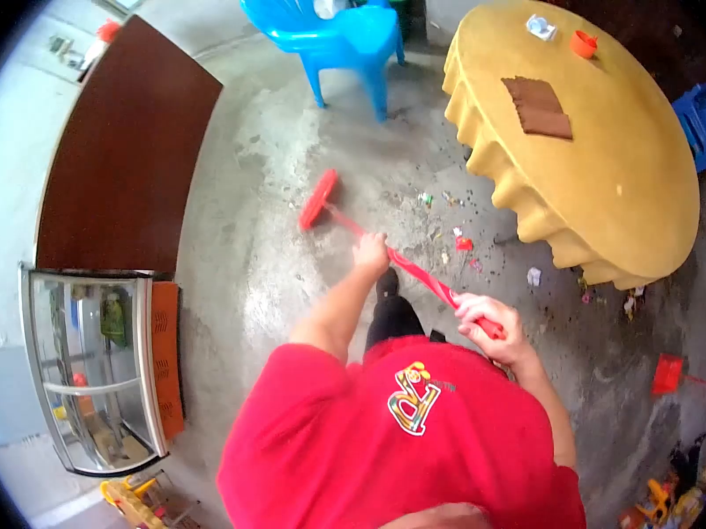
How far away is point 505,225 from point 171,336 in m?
1.969

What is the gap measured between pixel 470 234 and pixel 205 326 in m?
1.597

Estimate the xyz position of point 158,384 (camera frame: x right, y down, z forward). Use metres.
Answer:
(-1.206, 0.717, 1.218)

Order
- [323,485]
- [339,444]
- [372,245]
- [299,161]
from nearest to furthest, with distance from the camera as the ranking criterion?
[323,485]
[339,444]
[372,245]
[299,161]

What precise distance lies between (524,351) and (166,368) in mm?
1792

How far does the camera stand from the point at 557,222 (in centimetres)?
51.1

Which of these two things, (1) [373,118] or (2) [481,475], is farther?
(1) [373,118]

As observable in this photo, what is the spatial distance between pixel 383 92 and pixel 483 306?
1354mm

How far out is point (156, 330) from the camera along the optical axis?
123.6 cm

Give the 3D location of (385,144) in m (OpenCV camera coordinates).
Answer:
(0.165, -0.619, 1.297)

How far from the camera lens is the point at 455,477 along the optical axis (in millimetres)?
158

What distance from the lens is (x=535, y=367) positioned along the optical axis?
0.970ft

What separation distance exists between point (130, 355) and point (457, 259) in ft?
6.074

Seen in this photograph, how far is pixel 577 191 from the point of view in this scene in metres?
0.465

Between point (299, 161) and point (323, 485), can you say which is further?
point (299, 161)

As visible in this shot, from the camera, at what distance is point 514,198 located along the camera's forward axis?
60.0 centimetres

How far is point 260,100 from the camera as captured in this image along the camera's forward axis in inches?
55.80

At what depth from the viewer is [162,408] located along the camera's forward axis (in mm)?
1196

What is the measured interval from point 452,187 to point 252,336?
1342 millimetres

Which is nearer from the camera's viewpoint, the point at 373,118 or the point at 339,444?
the point at 339,444

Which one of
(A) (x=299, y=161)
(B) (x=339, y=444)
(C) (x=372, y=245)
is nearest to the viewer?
(B) (x=339, y=444)

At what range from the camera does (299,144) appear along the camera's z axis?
4.589ft

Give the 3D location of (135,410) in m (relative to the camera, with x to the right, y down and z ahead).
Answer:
(-1.306, 0.841, 1.035)
